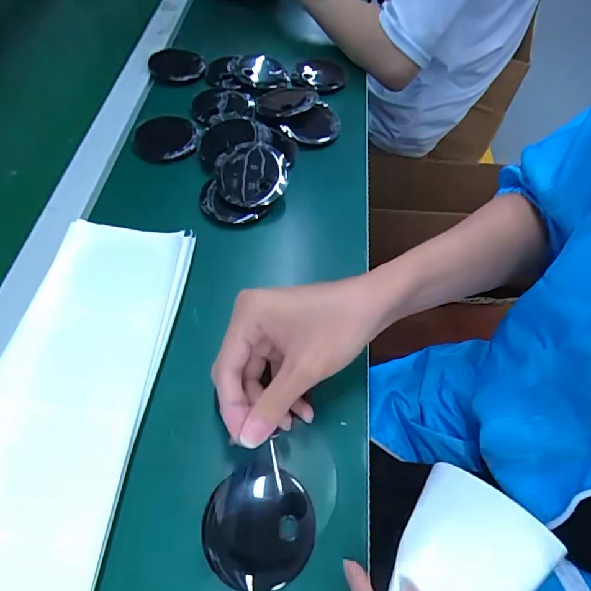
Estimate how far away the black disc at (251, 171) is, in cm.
46.8
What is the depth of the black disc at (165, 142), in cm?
52.4
